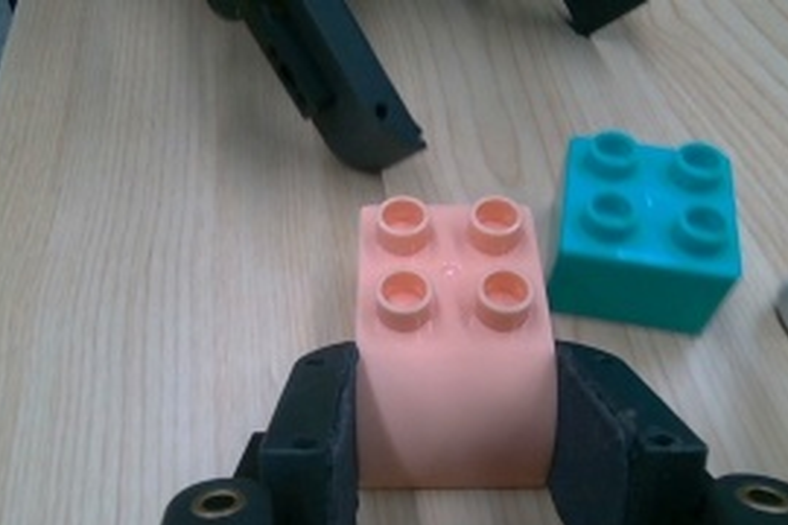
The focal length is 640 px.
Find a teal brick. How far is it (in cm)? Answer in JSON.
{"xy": [649, 255], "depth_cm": 10.9}
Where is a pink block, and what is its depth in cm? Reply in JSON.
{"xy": [456, 380], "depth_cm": 8.5}
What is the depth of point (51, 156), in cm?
15.0
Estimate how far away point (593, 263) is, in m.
0.112
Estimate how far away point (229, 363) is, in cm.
12.0
